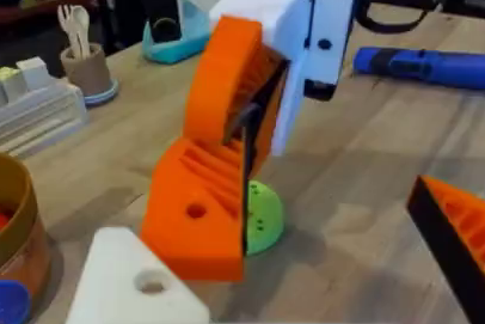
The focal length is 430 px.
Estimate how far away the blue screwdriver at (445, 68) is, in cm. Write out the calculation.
True span: about 4.3 cm
Edge pixels: (444, 85), (446, 53)
Span in pixels = sqrt((446 - 444)^2 + (85 - 53)^2) = 32 px
Depth = focal length * true span / span in pixels = 430 * 4.3 / 32 = 57.8 cm
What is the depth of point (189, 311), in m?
0.102
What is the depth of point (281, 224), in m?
0.391
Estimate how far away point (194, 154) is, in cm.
16.9
